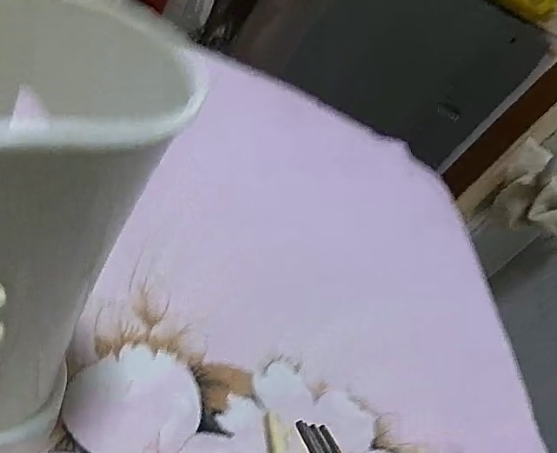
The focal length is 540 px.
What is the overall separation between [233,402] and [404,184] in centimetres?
28.5

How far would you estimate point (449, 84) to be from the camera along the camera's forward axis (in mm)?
1160

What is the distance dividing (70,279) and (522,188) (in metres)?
0.789

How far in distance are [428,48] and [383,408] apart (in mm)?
1013

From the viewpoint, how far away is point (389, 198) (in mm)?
403

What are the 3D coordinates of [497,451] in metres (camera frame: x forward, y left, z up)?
(0.269, -0.126, -0.126)

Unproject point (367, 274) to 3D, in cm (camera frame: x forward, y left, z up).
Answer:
(31.8, -5.3, -2.8)

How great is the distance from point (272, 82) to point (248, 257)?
20.0 centimetres

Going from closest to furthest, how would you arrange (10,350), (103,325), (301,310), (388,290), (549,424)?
(10,350), (103,325), (301,310), (388,290), (549,424)

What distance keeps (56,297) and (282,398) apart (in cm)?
13.3

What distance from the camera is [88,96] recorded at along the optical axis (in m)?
0.112

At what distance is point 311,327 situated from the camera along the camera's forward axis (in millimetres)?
259

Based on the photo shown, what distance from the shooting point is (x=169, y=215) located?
261mm

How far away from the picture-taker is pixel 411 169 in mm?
467

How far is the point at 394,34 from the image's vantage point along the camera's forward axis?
107.0cm

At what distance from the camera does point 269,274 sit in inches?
10.63

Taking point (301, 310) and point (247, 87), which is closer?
point (301, 310)

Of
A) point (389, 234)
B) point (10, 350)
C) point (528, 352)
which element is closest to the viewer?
point (10, 350)

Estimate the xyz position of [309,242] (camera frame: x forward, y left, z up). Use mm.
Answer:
(308, -18, -9)

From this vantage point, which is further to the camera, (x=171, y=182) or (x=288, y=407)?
(x=171, y=182)

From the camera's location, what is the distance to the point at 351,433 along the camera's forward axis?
0.732ft

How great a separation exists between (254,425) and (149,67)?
14.4 centimetres
